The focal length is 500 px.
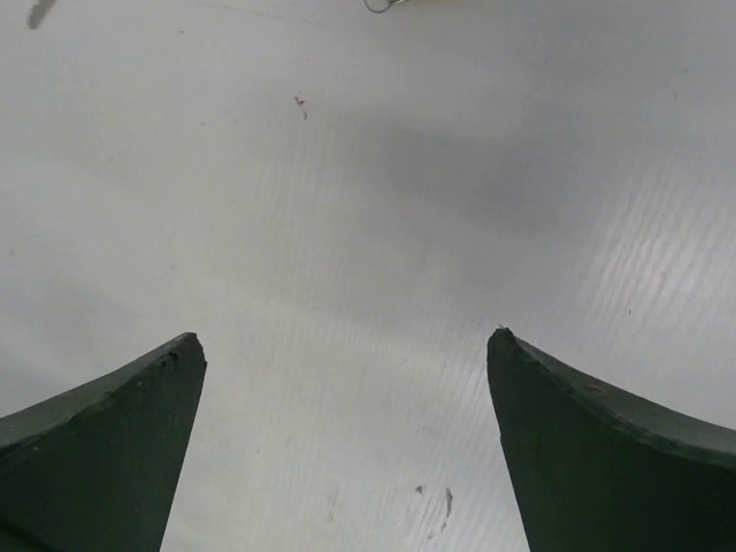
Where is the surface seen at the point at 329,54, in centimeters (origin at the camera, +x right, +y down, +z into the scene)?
(-1.8, -10.2, 22.7)

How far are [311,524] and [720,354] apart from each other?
0.23 meters

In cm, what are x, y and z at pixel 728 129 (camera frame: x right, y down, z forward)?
(13.2, -5.4, 18.7)

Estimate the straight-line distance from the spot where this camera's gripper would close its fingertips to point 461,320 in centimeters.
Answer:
10.1

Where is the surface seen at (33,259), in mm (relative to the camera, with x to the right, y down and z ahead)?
(-223, -11, 320)

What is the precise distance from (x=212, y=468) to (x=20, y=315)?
0.18 meters

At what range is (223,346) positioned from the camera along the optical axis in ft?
0.94

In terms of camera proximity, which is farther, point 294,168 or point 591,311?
point 294,168

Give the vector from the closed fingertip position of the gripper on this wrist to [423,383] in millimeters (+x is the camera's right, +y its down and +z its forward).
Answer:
(35, 35, 101)

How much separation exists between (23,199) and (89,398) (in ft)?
0.95

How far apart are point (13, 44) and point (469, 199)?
0.929 feet

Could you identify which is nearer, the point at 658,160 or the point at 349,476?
the point at 658,160

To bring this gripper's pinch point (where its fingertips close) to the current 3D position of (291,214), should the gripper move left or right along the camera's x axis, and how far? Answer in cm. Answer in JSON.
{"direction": "left", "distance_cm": 3.2}

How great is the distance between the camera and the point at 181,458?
0.13 m

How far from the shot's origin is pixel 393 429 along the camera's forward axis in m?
0.26

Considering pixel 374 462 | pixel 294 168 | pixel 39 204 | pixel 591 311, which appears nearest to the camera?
pixel 591 311

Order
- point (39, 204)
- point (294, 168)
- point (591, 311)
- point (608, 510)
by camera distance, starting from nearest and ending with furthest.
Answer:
point (608, 510) < point (591, 311) < point (294, 168) < point (39, 204)

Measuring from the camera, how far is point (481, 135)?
21.5 cm

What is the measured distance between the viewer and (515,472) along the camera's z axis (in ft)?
0.41

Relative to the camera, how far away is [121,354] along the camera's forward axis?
12.33 inches

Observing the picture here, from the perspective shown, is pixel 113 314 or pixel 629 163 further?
pixel 113 314

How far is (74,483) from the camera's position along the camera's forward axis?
0.08 meters

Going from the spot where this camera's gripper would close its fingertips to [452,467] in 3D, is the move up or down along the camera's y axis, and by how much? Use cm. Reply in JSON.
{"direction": "down", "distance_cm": 8.0}

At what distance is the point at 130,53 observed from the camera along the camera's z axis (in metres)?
0.26

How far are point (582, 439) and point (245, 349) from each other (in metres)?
0.22

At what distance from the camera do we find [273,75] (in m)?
0.24

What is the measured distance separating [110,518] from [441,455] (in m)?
0.20
